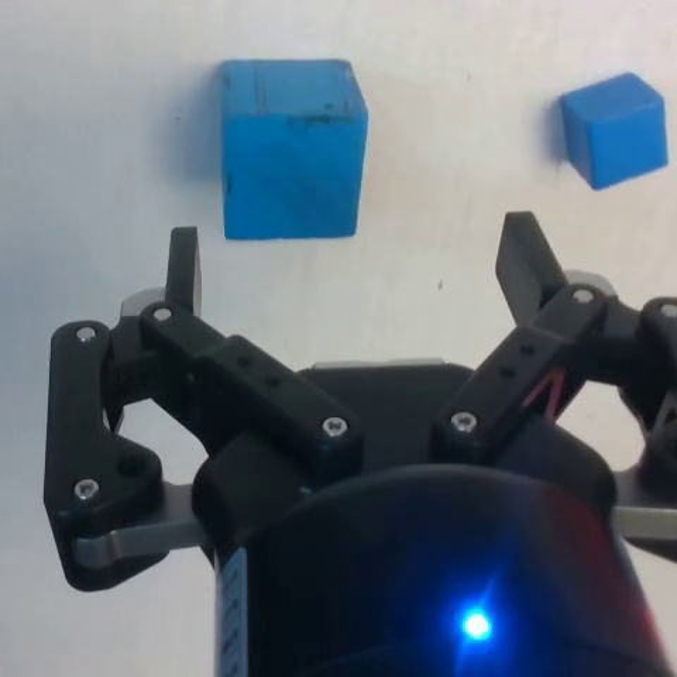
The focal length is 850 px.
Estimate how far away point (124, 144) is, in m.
0.356
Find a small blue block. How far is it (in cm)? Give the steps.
Position in the image: (612, 131)
Edge pixels: (600, 82), (632, 176)
Span in pixels = sqrt((632 - 600)^2 + (176 - 82)^2) = 99 px
Physical span ≈ 4.0 cm
Distance = focal length * physical span / span in pixels = 850 * 4.0 / 99 = 34.3 cm
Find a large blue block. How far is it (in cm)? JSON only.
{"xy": [291, 147], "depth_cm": 30.0}
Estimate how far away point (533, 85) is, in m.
0.343
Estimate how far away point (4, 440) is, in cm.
45.4
